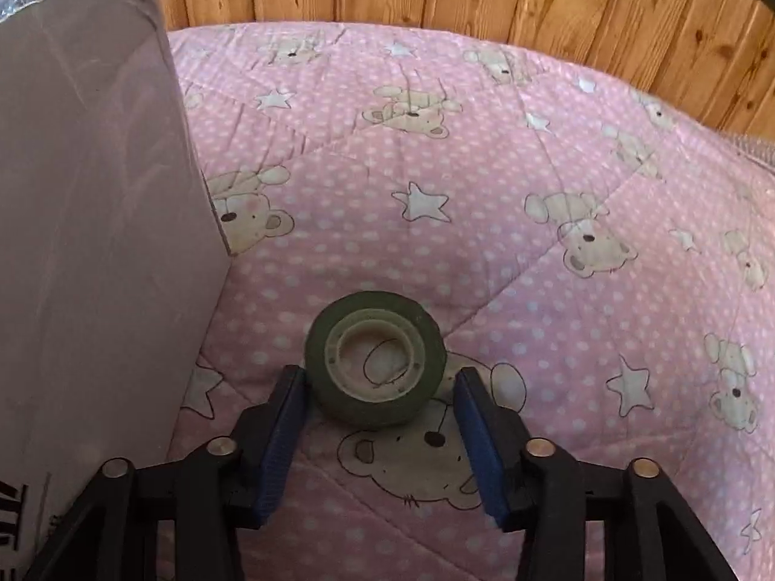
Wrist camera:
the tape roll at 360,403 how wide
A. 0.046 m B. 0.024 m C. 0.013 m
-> A
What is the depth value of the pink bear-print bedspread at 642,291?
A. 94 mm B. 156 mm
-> B
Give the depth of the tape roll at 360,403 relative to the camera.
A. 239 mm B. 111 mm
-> B
